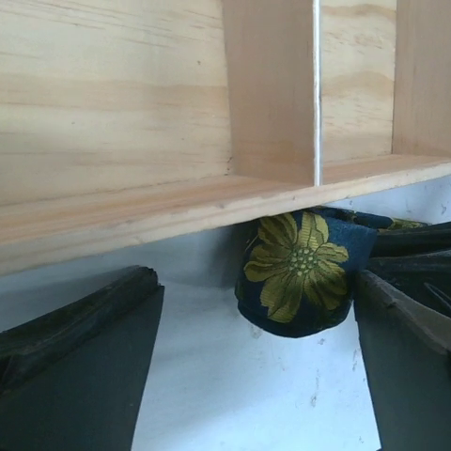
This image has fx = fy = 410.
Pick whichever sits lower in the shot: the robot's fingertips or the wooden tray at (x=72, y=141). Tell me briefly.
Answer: In the shot, the robot's fingertips appear lower than the wooden tray at (x=72, y=141).
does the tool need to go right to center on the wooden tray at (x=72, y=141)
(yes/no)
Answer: no
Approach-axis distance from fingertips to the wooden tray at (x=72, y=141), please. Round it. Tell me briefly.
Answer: About 2 cm, forward only.
